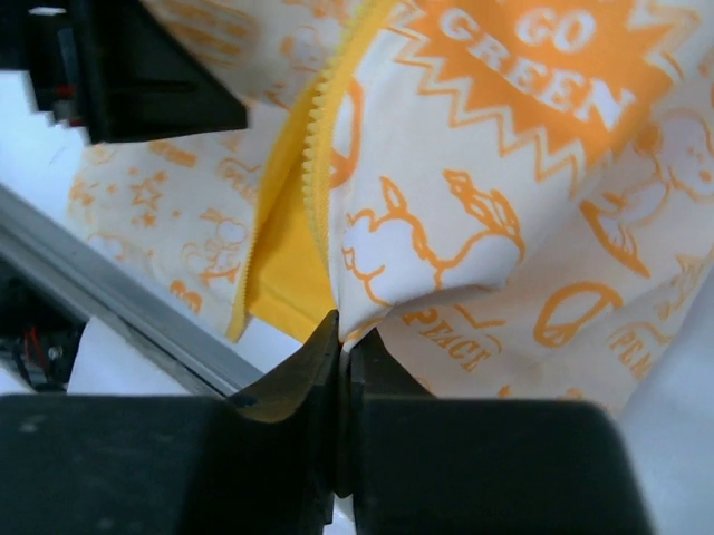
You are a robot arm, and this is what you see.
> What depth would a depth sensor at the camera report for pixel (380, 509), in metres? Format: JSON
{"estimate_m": 0.029}
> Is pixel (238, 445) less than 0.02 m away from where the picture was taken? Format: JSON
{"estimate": false}
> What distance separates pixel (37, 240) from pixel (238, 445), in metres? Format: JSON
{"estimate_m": 0.530}
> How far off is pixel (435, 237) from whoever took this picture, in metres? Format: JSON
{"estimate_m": 0.117}
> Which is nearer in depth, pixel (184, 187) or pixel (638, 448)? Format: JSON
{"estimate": "pixel (638, 448)"}
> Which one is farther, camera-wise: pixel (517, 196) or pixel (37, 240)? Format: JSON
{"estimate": "pixel (37, 240)"}
